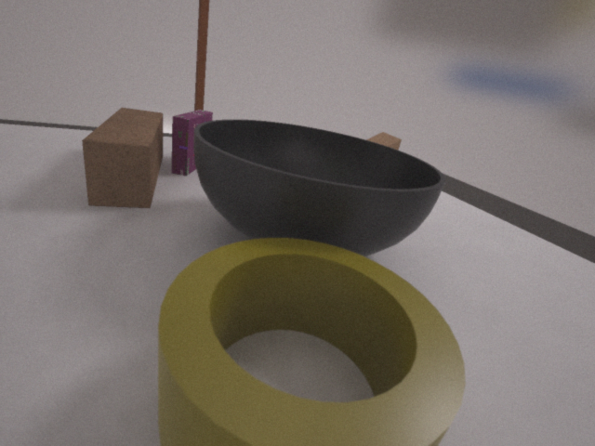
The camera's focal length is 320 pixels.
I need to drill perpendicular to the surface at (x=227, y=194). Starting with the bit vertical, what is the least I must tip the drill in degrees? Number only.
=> 76
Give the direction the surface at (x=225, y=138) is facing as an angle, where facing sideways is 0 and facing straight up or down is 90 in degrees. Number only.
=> 6
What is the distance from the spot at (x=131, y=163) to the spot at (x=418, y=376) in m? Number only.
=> 0.247
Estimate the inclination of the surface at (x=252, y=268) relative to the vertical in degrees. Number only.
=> 0
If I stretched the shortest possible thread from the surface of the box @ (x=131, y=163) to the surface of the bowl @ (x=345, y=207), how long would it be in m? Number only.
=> 0.041
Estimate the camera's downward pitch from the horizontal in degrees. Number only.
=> 24
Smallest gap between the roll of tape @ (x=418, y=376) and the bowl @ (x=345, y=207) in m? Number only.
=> 0.009
